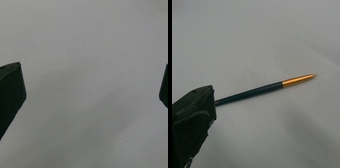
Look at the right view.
Along the camera's viewing axis, pixel x=320, y=106 is 6.1 in out.
The estimated distance from the pen at pixel x=266, y=88 to pixel x=243, y=72 is 1.5 in.
Seen from the camera, the pen at pixel x=266, y=88 lies at a depth of 6.6 in.
The distance separating pixel x=311, y=122 and pixel x=275, y=143 is roughly 1.7 in.
Pixel x=243, y=72 has a depth from the camera of 7.5 in.
The distance between the camera and pixel x=311, y=122 comes out to 5.9 in.
In this image, the depth of pixel x=242, y=113 is roughly 6.6 in.
Pixel x=275, y=143 appears at a camera distance of 5.8 in.
